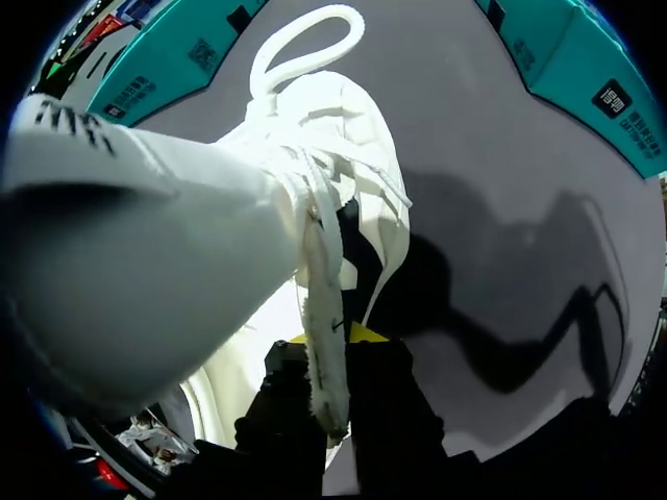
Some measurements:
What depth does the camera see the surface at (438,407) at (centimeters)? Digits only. 13.3
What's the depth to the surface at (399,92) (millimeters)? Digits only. 158
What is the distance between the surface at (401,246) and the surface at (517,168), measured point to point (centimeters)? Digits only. 12.6
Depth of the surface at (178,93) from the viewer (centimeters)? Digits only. 21.8
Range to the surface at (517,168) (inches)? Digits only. 5.2
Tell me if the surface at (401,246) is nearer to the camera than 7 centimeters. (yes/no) no
